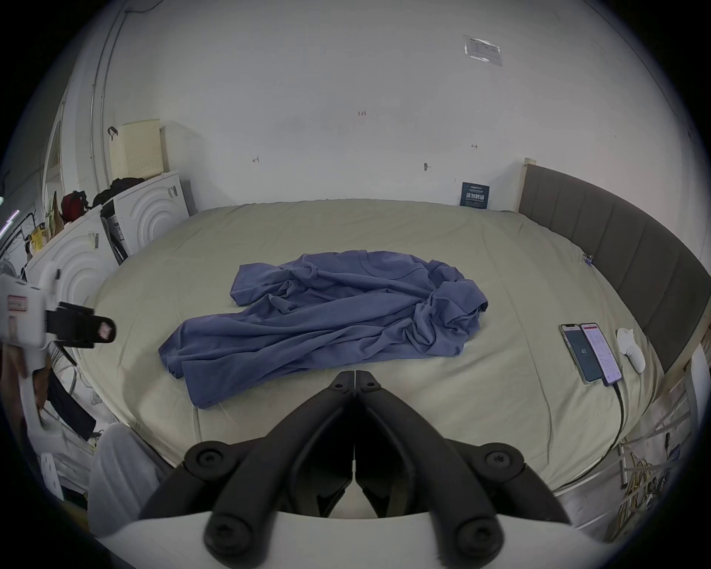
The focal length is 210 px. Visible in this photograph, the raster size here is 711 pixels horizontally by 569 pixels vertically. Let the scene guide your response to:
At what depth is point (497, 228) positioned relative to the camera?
26.81 inches

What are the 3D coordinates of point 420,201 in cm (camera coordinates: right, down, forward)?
(34.2, -43.5, 101.5)

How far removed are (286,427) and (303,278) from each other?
33.2 cm

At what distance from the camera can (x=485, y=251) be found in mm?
532

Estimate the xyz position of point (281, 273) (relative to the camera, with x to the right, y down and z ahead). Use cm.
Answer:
(-14.4, -2.1, 38.9)

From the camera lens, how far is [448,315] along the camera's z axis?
299mm

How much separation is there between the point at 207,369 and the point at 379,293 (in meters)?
0.29

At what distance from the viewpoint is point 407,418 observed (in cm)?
6.7

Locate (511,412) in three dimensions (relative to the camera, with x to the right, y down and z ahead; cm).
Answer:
(21.1, 17.3, 19.7)

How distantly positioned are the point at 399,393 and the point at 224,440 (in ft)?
0.77

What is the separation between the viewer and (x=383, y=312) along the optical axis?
0.33 m

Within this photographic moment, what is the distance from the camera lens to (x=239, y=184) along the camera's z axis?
1.15 meters

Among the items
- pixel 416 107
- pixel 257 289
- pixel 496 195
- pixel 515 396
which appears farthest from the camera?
pixel 496 195

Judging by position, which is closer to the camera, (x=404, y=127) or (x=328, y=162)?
(x=404, y=127)

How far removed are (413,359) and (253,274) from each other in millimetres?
356

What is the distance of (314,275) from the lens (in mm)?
383

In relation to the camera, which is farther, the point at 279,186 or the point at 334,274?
the point at 279,186

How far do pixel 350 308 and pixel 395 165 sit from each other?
3.266 ft

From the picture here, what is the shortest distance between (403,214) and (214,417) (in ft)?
2.75

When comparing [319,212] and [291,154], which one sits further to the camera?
[291,154]

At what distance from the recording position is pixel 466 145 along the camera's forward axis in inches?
34.48

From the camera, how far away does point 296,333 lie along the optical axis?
29.9 centimetres

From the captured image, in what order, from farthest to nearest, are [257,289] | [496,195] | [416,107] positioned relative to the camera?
[496,195] → [416,107] → [257,289]
